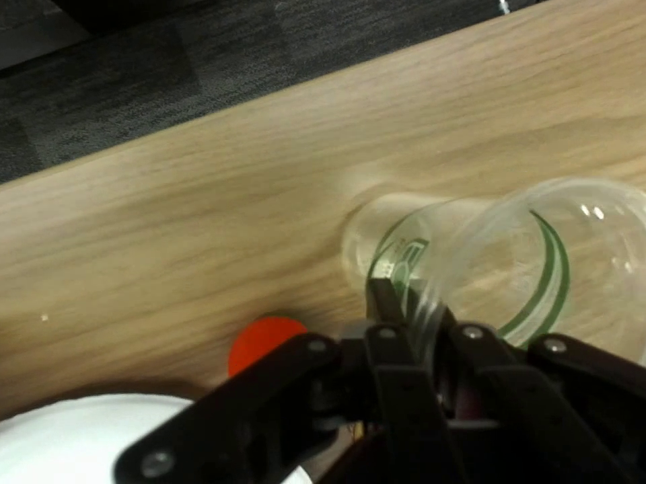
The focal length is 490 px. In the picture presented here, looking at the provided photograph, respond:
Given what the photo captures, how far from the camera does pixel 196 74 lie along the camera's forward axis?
1220 millimetres

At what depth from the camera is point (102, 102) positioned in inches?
46.76

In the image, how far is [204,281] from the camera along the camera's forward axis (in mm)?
235

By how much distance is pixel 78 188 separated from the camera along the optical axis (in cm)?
21.5

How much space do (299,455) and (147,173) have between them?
151mm

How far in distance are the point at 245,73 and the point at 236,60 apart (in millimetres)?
37

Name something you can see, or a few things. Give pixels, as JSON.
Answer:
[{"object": "ball", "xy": [263, 341]}, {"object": "clear plastic cup", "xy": [567, 269]}]

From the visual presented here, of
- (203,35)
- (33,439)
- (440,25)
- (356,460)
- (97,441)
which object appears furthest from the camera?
(440,25)

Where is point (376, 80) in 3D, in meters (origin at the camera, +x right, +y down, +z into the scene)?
(0.025, -0.076, 0.233)

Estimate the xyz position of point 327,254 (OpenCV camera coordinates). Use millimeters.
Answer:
(2, 6, 246)

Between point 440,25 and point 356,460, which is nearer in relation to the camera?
point 356,460

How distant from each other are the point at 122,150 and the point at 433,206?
0.146 meters

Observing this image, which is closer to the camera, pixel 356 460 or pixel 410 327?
pixel 356 460

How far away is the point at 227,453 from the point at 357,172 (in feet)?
0.566

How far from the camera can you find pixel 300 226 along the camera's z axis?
0.240 m

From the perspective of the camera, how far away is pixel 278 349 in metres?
0.119

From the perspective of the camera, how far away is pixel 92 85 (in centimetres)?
117.5

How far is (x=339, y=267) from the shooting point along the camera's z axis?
0.249 m
